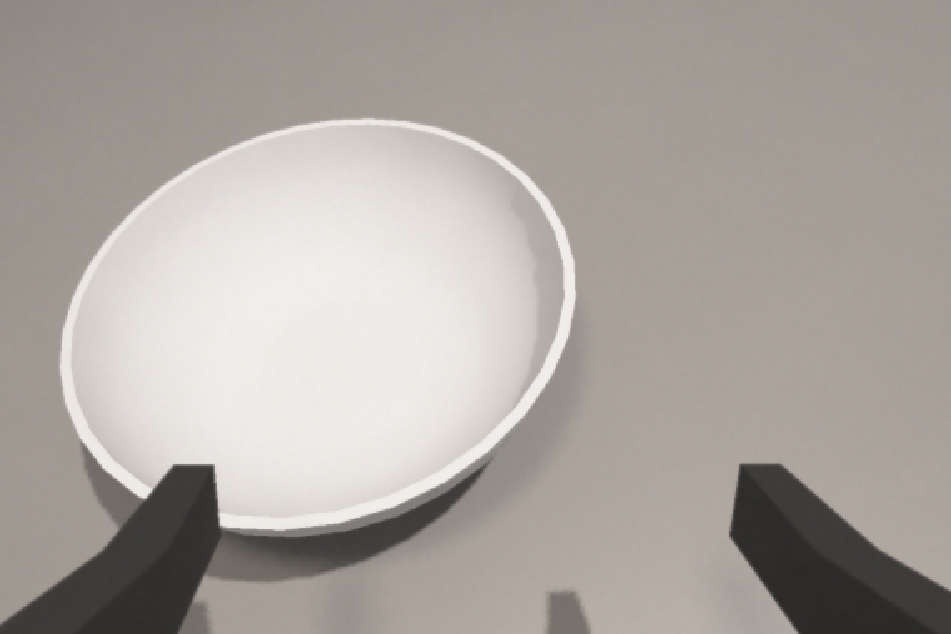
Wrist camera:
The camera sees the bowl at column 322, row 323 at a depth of 26.6 centimetres.
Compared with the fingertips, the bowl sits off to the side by 4.6 centimetres to the left.
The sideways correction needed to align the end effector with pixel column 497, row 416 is 1.3 centimetres to the right.
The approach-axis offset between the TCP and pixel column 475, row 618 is 5.7 centimetres.
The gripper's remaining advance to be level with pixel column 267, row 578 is 7.2 centimetres.
